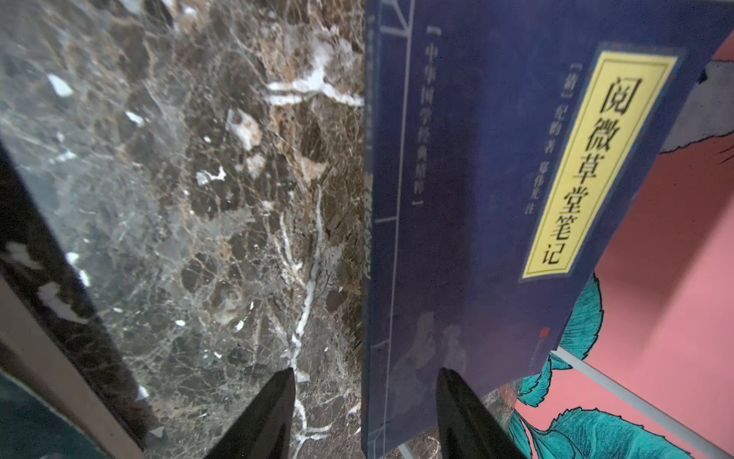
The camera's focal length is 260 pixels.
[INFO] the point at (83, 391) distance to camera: 0.115 m
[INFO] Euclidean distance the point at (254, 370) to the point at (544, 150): 0.192 m
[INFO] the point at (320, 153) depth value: 0.142 m
